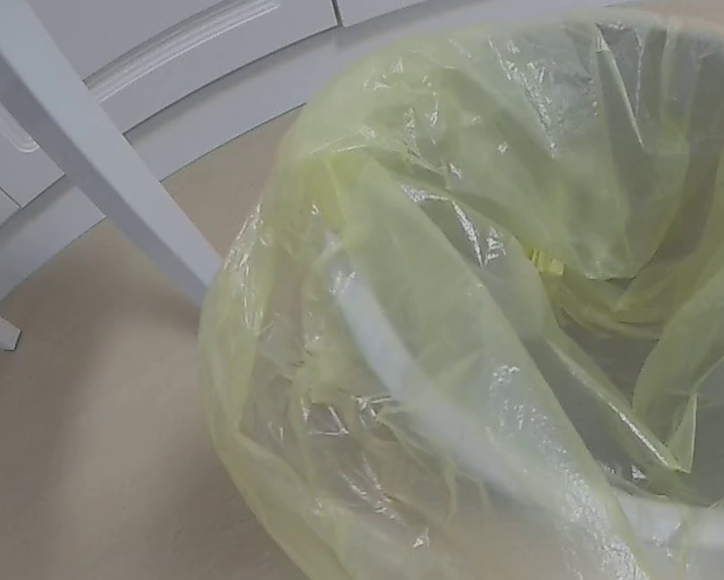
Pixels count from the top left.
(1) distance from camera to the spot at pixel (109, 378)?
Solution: 45.9 centimetres.
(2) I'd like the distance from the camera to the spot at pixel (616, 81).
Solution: It's about 18.8 centimetres away.
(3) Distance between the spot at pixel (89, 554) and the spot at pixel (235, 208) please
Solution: I get 37.0 centimetres.
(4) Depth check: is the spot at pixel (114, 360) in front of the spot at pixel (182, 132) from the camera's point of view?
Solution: yep
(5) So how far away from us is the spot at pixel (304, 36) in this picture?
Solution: 52.0 centimetres from the camera.
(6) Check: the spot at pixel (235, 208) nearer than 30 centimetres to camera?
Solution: nope
